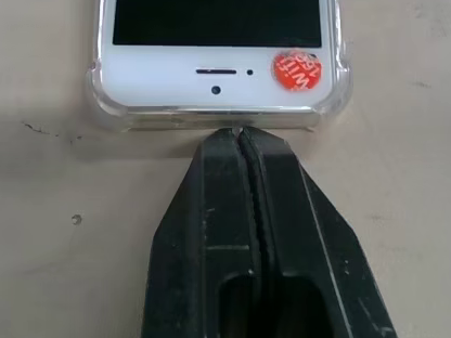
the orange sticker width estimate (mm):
11
